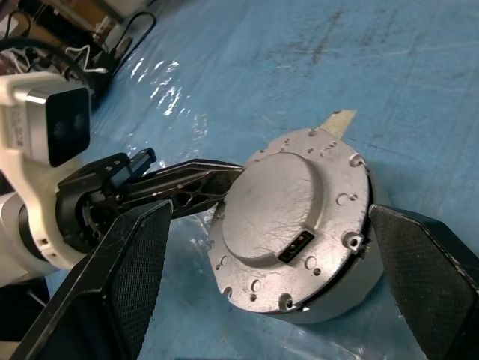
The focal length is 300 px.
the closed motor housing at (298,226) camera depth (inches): 4.8
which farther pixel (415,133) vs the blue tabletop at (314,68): blue tabletop at (314,68)
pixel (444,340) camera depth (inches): 2.5
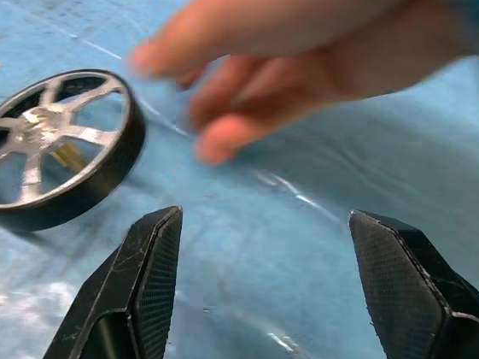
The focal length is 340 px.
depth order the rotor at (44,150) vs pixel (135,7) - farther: pixel (135,7)
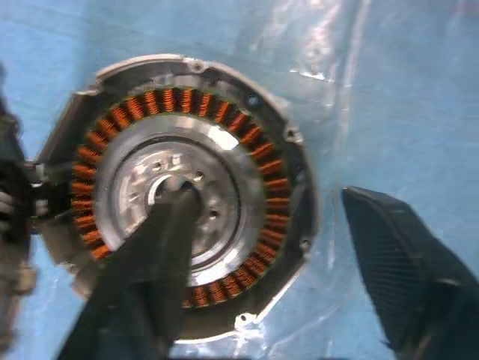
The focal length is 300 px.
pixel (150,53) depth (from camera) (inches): 4.9
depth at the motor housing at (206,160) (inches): 4.0
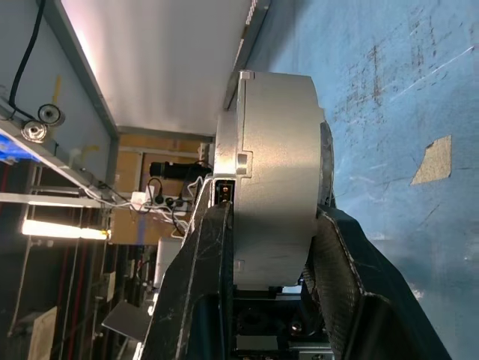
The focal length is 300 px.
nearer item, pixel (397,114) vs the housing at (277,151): housing at (277,151)
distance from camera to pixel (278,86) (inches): 3.8
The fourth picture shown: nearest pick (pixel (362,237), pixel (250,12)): pixel (362,237)
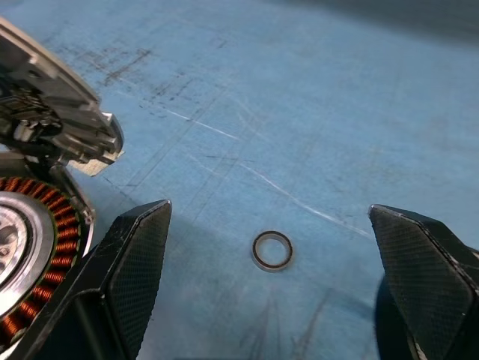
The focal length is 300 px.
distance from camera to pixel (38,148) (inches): 4.7
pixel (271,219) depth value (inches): 6.2
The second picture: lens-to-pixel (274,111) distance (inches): 5.4
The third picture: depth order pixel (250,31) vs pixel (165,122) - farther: pixel (250,31)
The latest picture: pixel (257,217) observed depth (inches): 6.2
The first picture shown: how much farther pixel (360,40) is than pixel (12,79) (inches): 3.0
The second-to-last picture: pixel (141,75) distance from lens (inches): 34.0
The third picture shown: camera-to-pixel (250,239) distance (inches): 4.2
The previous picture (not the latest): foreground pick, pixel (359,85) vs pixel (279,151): pixel (279,151)
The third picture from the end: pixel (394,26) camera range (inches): 4.5
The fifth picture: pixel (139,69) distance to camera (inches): 9.2
